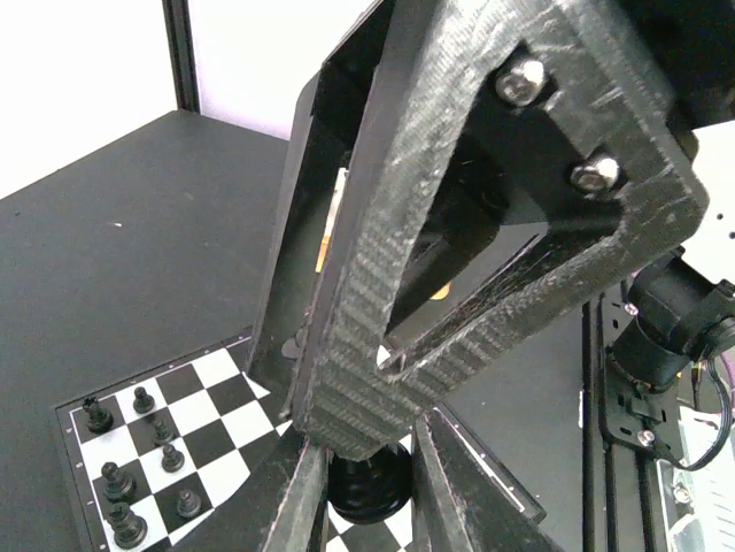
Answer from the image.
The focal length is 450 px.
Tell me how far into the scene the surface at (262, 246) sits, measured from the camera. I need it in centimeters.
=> Approx. 54.7 cm
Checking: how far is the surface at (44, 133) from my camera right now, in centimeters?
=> Approx. 60.4 cm
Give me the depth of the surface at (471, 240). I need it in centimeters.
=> Approx. 13.0 cm
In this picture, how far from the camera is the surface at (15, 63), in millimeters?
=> Approx. 541 mm
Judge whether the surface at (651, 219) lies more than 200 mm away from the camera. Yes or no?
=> No
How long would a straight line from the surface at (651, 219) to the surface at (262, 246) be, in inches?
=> Approx. 19.9 in
